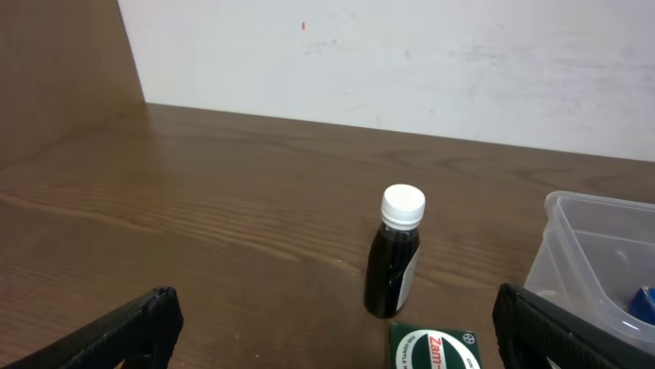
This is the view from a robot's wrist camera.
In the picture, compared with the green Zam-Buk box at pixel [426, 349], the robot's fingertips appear higher.
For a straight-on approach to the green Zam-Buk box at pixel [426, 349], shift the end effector 6.7 cm to the right and 12.9 cm down.
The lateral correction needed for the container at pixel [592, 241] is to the right.
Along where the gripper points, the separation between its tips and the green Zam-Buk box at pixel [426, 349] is 8.4 cm.
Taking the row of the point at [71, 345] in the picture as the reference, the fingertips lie above it.
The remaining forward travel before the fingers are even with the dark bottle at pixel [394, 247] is 12.8 cm.
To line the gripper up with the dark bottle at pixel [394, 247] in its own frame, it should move 4.7 cm to the right and 7.6 cm down.
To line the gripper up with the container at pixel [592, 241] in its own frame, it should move 21.2 cm to the right and 8.6 cm down.
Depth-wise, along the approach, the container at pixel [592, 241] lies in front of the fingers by 14.9 cm.
